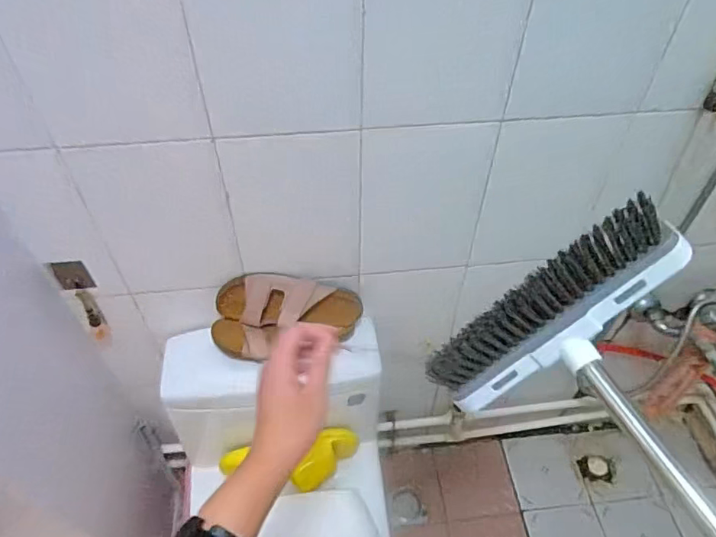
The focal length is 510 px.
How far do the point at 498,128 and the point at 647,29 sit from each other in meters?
0.214

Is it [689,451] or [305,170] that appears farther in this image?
[689,451]

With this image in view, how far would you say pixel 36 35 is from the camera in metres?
0.574

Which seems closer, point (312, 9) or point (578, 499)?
point (312, 9)

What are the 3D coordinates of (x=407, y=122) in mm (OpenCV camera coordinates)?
(70, -204, 706)

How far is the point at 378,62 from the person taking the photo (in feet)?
2.108

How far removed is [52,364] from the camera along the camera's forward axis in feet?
3.120

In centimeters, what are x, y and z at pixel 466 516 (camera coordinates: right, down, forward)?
(27.9, 64.0, 131.0)

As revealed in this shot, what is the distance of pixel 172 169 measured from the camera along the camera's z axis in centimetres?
72.1

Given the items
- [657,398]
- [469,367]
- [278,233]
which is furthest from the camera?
[657,398]

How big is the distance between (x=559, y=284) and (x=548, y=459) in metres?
1.181

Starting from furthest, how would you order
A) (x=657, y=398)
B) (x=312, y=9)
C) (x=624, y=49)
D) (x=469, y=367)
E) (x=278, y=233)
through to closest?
(x=657, y=398), (x=278, y=233), (x=624, y=49), (x=312, y=9), (x=469, y=367)

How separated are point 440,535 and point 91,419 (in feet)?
2.872

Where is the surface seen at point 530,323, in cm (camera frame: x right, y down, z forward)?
(14.1, 4.5, 41.4)

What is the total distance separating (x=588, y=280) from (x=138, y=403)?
0.986 m

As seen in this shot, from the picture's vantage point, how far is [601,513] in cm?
132.3

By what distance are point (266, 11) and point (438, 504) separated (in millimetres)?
1216

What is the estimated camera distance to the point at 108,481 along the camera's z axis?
1.066m

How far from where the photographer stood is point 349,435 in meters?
1.034

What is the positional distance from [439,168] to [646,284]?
44.0cm

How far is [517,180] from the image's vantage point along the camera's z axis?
2.586ft

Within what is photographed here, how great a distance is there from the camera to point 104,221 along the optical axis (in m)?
0.774

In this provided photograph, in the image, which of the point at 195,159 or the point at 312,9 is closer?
the point at 312,9
